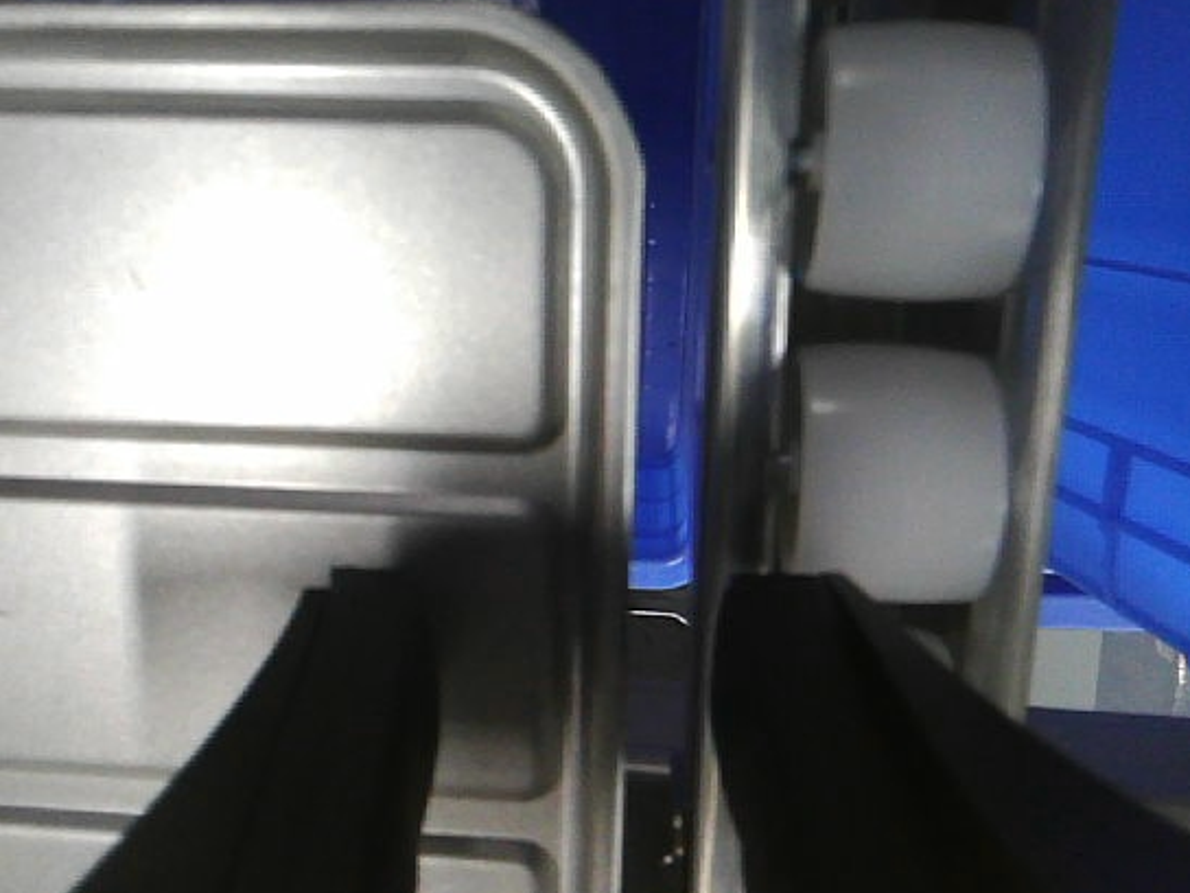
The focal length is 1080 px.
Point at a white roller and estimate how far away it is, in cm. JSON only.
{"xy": [935, 143], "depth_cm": 11.7}
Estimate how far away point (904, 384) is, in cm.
12.7
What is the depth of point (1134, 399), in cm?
39.0
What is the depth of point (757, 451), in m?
0.130
